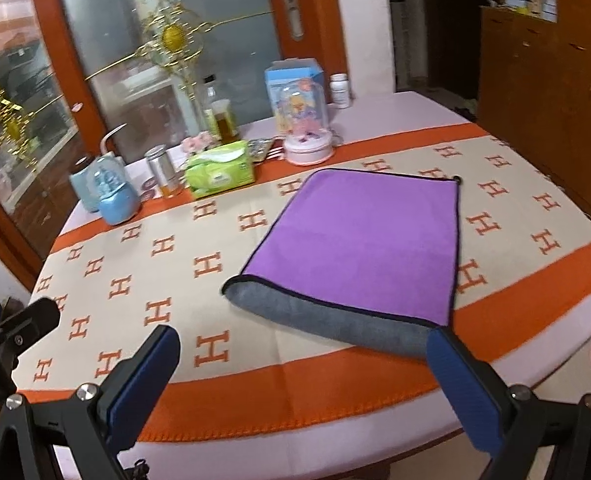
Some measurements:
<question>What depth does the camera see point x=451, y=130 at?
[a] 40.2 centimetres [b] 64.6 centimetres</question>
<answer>[b]</answer>
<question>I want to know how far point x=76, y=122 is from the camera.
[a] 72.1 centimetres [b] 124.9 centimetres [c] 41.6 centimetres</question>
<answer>[a]</answer>
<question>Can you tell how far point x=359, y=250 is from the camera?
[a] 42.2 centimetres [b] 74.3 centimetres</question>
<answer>[a]</answer>
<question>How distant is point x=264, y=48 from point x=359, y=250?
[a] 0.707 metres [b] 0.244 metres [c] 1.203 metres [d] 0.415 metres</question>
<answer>[a]</answer>
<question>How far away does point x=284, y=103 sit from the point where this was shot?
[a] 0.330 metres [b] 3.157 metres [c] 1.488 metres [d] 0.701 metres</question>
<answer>[d]</answer>
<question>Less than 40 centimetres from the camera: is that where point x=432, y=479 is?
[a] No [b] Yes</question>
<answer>[a]</answer>
